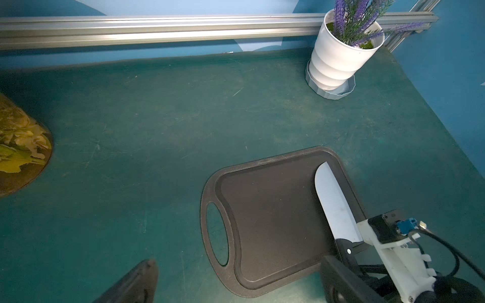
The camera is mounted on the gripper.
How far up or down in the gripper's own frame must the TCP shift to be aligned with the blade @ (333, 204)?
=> 0.126 m down
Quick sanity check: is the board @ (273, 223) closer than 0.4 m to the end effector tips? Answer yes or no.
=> yes
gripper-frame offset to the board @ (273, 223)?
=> 0.059 m to the right, 0.139 m down, 0.157 m forward
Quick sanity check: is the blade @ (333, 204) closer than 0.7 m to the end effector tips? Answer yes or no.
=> yes
